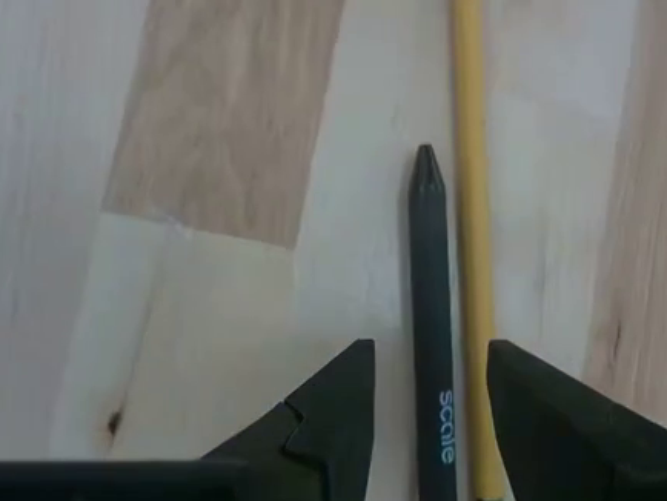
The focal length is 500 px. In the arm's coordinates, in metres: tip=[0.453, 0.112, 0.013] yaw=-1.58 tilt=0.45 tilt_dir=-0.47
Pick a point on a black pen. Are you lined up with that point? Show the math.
Black pen: pixel (429, 301)
Where the gripper would land: (415, 352)
Error right in the picture ≈ 0.003 m
Error up in the picture ≈ 0.012 m
Picture right, in the arm's axes = (cos(yaw), sin(yaw)) = (cos(-1.58), sin(-1.58)) = (-0.009, -1.000)
Picture up, in the arm's axes = (-sin(yaw), cos(yaw)) = (1.000, -0.009)
Move = error right × picture right + error up × picture up = 0.003 × (-0.009, -1.000) + 0.012 × (1.000, -0.009) = (0.012, -0.003) m
Target = tip + move = (0.453, 0.112) + (0.012, -0.003) = (0.465, 0.109) m
Distance to move = √(0.012² + (-0.003)²) = 0.012 m
Lined up (within 0.02 m)? 0.012 < 0.02, so yes
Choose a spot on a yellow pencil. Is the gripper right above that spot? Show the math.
Yellow pencil: pixel (472, 177)
Where the gripper would land: (415, 352)
Error right in the picture ≈ 0.017 m
Error up in the picture ≈ 0.045 m
Picture right, in the arm's axes = (cos(yaw), sin(yaw)) = (cos(-1.58), sin(-1.58)) = (-0.009, -1.000)
Picture up, in the arm's axes = (-sin(yaw), cos(yaw)) = (1.000, -0.009)
Move = error right × picture right + error up × picture up = 0.017 × (-0.009, -1.000) + 0.045 × (1.000, -0.009) = (0.045, -0.017) m
Target = tip + move = (0.453, 0.112) + (0.045, -0.017) = (0.498, 0.095) m
Distance to move = √(0.045² + (-0.017)²) = 0.048 m
Lined up (within 0.02 m)? 0.048 ≥ 0.02, so no
